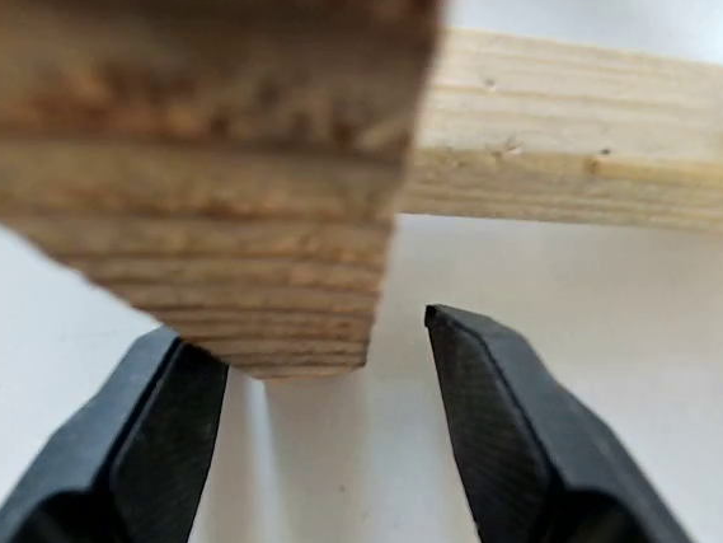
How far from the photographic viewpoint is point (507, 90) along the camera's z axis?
0.289 feet

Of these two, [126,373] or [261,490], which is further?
[261,490]

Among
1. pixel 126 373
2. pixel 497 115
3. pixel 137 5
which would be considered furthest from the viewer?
pixel 497 115

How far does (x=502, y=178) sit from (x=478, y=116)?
1.4cm

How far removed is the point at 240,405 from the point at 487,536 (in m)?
0.061

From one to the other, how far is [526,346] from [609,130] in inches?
2.13

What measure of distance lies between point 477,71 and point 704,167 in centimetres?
5.5

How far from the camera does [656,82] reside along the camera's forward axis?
0.096m

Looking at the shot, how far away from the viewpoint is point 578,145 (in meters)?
0.085

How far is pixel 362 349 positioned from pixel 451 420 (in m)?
0.023

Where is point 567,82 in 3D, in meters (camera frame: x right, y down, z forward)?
(0.046, -0.043, 0.091)

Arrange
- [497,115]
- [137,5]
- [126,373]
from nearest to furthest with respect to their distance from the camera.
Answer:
[137,5] < [126,373] < [497,115]

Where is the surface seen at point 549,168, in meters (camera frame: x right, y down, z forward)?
(0.039, -0.021, 0.084)

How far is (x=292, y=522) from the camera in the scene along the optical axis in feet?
0.277

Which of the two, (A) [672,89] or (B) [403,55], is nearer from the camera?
(B) [403,55]

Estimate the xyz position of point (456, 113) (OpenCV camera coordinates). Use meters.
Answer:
(0.020, -0.033, 0.085)

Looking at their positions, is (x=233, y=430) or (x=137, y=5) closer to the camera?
(x=137, y=5)

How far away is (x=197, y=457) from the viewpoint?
71 millimetres

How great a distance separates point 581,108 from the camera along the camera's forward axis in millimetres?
90

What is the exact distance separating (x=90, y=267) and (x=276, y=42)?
3.6 centimetres

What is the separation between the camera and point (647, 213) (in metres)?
0.097

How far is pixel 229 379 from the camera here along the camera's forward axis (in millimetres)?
96

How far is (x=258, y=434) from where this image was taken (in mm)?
91
